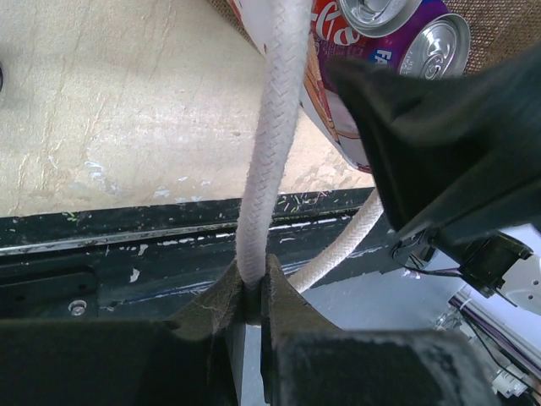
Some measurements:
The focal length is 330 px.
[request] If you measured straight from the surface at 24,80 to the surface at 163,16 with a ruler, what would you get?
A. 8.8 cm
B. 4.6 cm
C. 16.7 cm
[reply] A.
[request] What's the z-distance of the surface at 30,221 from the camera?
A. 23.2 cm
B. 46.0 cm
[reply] A.
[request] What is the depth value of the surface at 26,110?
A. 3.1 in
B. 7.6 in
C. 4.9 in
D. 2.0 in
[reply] B.
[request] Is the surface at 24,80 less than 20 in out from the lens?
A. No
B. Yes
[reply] B.
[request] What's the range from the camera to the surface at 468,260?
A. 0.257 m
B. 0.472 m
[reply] B.
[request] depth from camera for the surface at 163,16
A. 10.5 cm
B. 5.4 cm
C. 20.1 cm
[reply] C.
